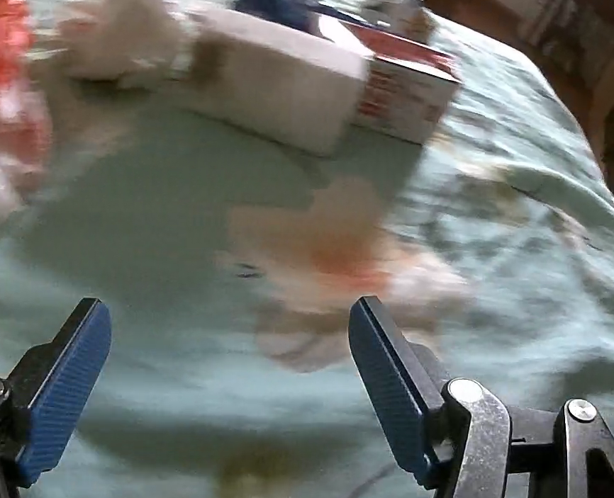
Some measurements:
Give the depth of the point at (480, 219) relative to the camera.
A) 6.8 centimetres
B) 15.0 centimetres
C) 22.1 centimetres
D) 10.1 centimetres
C
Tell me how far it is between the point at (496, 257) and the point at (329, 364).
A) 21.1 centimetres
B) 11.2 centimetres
B
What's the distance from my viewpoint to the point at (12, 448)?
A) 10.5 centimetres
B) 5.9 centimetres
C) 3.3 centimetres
B
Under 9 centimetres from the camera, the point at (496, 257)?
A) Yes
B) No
B
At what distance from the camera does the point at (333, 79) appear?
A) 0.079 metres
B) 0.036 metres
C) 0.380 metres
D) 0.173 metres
D
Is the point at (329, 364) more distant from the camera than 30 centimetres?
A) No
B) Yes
A
